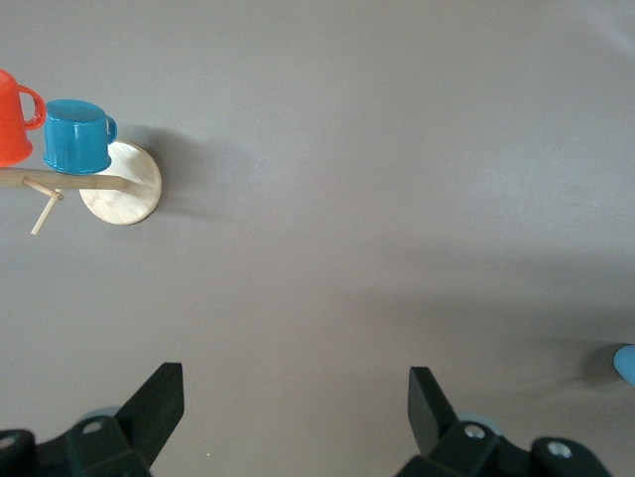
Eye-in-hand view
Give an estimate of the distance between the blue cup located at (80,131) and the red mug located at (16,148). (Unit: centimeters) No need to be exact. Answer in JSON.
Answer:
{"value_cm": 10}
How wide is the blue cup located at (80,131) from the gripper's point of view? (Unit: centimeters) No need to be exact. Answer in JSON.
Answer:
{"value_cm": 8}
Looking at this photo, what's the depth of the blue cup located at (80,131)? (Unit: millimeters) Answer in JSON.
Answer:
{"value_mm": 449}
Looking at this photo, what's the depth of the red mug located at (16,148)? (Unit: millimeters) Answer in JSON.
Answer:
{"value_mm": 355}
